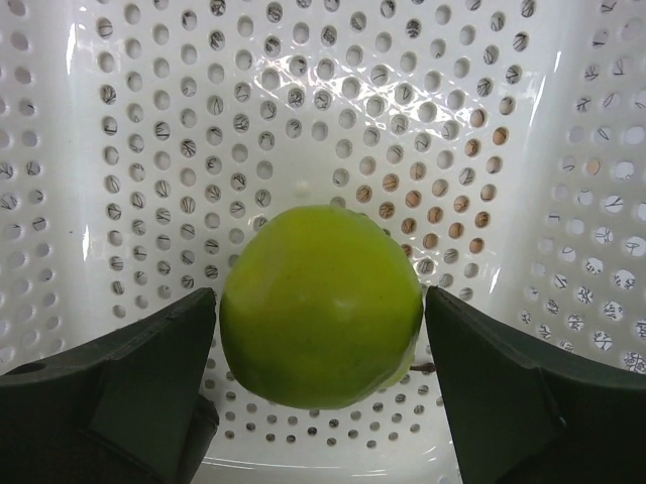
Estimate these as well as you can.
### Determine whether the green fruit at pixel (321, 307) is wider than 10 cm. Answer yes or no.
No.

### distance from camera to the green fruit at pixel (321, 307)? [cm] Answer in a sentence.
The distance from the camera to the green fruit at pixel (321, 307) is 11.9 cm.

